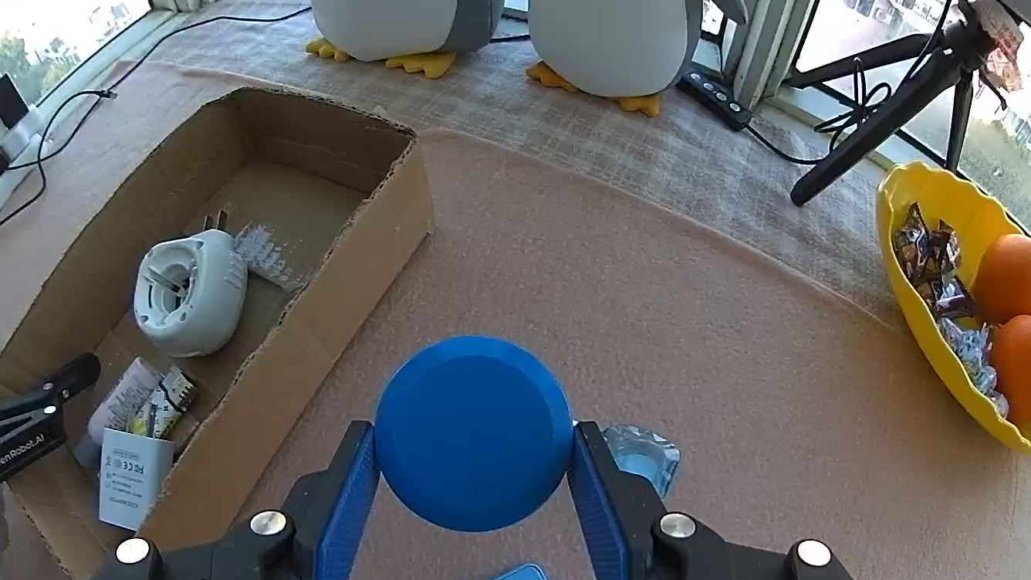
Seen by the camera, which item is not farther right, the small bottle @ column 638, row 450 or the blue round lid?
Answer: the blue round lid
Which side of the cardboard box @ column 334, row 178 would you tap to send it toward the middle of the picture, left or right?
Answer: left
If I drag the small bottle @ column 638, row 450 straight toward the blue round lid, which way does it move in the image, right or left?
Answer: left
